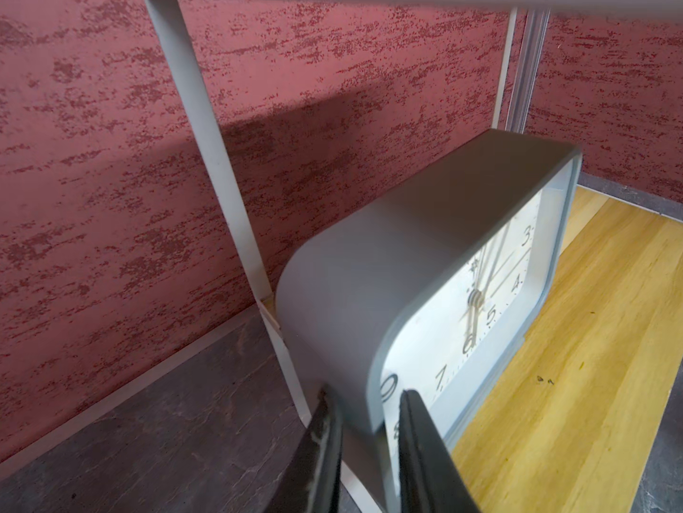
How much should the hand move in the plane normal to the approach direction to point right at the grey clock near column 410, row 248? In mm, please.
right 12, then up 40
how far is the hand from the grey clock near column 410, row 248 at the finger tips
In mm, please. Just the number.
46
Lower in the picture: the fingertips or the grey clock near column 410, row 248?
the fingertips
